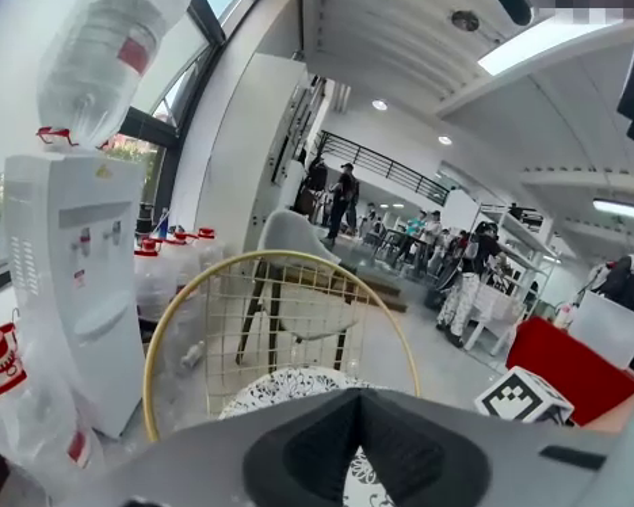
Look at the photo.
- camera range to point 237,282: 1.59 m
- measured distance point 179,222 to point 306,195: 1.94 m
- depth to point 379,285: 2.50 m
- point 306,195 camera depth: 3.08 m
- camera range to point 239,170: 1.38 m
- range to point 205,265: 1.29 m
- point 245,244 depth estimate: 1.53 m
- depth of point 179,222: 1.45 m
